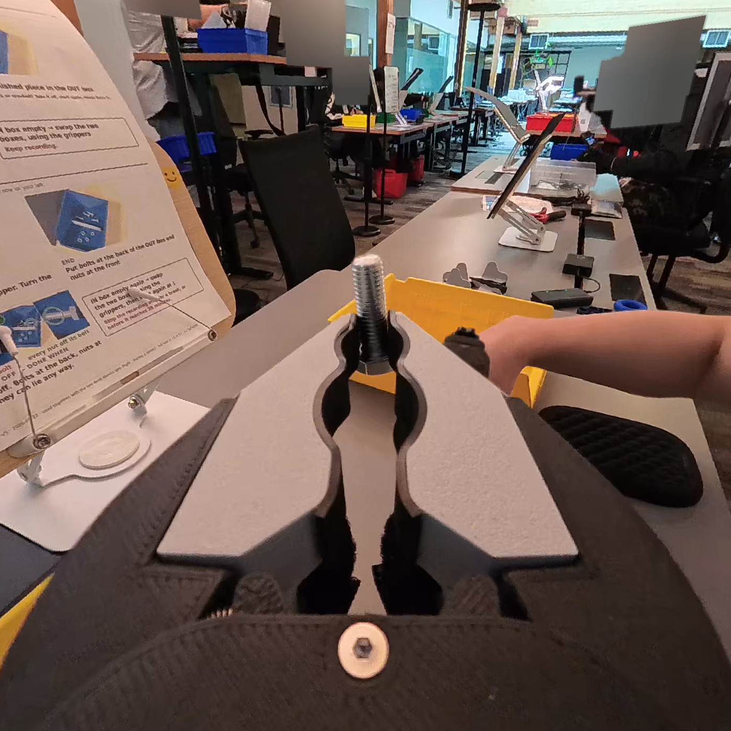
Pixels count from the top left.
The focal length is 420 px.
Distance (the yellow bin at (462, 309), the bolt at (368, 303))	615 mm.
Distance (point (98, 33), point (361, 453))	5653 mm.
Distance (point (206, 136), point (375, 133))	2358 mm.
Distance (point (303, 396), point (336, 218))	1389 mm.
